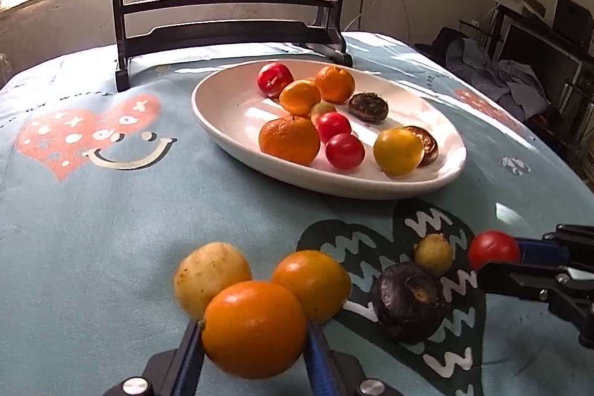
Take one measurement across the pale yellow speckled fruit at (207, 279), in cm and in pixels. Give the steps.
True span ~ 3.8 cm
Opposite edges: (179, 305), (239, 250)
Span in pixels = sqrt((239 - 179)**2 + (305 - 250)**2) = 81 px
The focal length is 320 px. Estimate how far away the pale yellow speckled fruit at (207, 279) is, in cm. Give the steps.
Depth = focal length * true span / span in pixels = 320 * 3.8 / 81 = 15.0 cm
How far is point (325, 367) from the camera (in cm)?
9.1
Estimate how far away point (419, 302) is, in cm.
14.6
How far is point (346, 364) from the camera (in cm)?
9.3
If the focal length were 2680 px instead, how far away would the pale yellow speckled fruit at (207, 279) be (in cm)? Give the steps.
Depth = focal length * true span / span in pixels = 2680 * 3.8 / 81 = 125.7 cm
